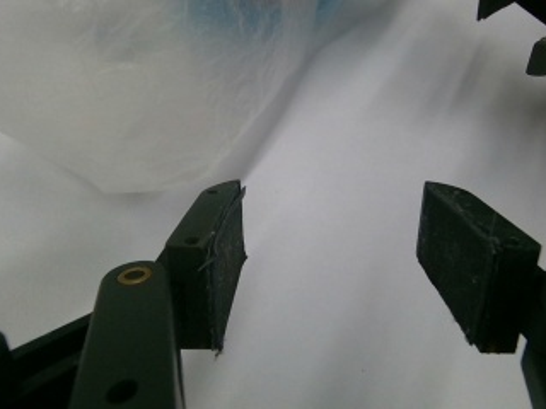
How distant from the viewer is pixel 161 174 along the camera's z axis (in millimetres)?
168

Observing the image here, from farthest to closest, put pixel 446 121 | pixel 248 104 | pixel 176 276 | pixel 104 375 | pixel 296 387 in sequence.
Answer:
pixel 446 121 → pixel 248 104 → pixel 296 387 → pixel 176 276 → pixel 104 375

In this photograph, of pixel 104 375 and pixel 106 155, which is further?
pixel 106 155

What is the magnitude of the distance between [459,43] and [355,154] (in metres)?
0.165

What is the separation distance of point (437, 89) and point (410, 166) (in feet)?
0.257

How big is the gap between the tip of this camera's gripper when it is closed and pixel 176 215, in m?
0.078

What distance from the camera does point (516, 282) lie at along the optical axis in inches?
2.69

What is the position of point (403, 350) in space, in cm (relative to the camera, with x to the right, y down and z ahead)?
(6.0, 6.7, 16.6)

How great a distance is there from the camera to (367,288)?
0.570ft

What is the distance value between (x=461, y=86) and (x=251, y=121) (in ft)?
0.557

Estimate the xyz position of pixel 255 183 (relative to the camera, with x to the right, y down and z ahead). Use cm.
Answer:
(-0.8, -1.0, 18.1)

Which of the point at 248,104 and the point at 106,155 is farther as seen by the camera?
the point at 248,104

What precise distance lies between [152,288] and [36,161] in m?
0.119

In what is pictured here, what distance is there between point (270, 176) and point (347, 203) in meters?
0.043

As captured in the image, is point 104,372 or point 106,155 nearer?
point 104,372

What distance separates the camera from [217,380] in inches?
5.50

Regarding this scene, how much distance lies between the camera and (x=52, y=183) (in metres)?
0.153

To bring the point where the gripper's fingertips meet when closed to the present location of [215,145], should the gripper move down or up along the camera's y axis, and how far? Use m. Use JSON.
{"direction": "up", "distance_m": 0.031}

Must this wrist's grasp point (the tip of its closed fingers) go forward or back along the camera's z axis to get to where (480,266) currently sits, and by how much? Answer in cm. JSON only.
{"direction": "back", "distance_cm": 3.9}

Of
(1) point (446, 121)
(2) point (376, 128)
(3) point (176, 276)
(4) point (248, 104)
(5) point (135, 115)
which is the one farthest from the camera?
(1) point (446, 121)

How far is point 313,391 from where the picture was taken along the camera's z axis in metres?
0.147

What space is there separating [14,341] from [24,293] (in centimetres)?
1.6

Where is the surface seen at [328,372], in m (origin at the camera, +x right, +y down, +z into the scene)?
(0.023, 0.070, 0.152)

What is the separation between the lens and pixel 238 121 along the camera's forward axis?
7.56 inches

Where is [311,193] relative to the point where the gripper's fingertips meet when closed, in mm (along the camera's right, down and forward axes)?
(3, -8, 77)

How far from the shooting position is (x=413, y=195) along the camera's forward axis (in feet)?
0.678

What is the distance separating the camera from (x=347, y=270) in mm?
175
